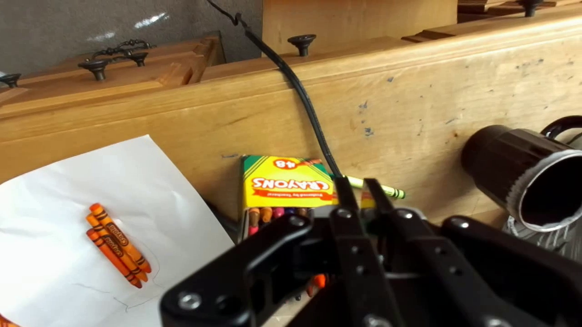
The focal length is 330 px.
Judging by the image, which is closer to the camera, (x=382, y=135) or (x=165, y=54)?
(x=382, y=135)

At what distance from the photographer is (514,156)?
0.277m

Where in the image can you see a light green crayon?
(393, 193)

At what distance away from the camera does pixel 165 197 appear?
0.935 feet

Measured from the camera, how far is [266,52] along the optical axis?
291mm

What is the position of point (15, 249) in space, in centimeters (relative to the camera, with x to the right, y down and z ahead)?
(-24.7, 7.6, 29.7)

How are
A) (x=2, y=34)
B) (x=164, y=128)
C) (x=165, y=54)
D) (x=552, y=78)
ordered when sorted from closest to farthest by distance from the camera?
(x=164, y=128) < (x=552, y=78) < (x=165, y=54) < (x=2, y=34)

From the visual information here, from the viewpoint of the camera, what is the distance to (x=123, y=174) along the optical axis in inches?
10.54

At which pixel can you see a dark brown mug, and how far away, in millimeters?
[504,168], 281 millimeters

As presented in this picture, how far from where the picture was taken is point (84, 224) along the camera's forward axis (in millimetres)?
300

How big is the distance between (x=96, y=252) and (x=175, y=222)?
0.275 ft

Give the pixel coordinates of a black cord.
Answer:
[308,104]

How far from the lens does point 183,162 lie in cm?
29.4

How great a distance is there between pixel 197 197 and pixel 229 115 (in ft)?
0.246

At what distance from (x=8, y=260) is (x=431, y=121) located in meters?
0.405

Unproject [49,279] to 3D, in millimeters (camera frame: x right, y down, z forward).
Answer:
(-225, 105, 307)

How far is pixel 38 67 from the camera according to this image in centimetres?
90.3

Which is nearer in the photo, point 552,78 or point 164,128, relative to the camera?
point 164,128

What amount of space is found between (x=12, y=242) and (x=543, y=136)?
1.540 feet

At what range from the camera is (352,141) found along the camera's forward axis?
31.3 centimetres
